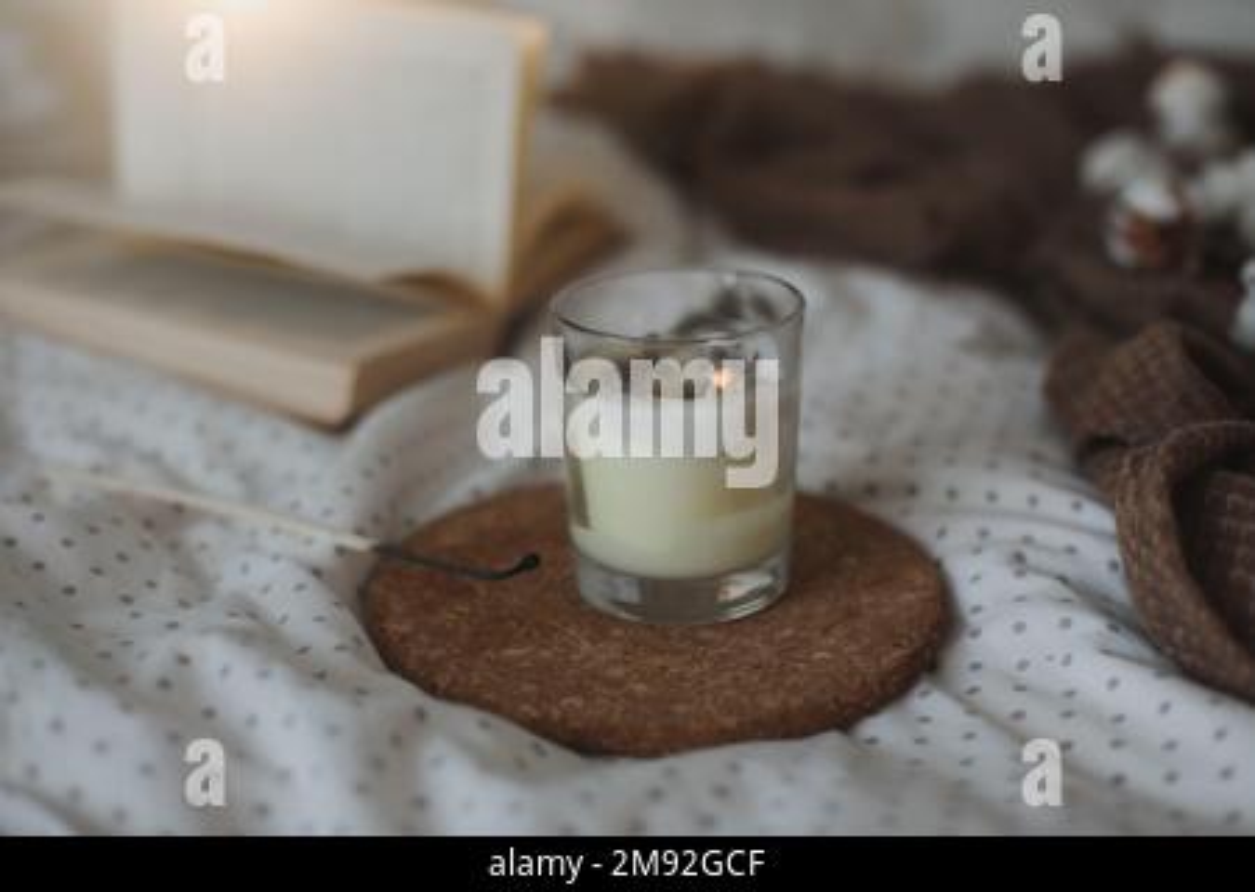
What depth would a depth sensor at the camera report for the white cotton boll at (1192, 107), in centimeters? Answer: About 98.9 cm
Let me know the depth of the burnt matchstick. Use centimeters. Answer: About 74.2 cm
Please verify whether the lens is less than 60 cm from point (138, 558). Answer yes or no. Answer: No
I want to know how far the black match tip is from the camera. Use centimeters. Answer: About 72.2 cm
The round brown coaster at (659, 667) — depth, in centimeters? Answer: About 67.6 cm
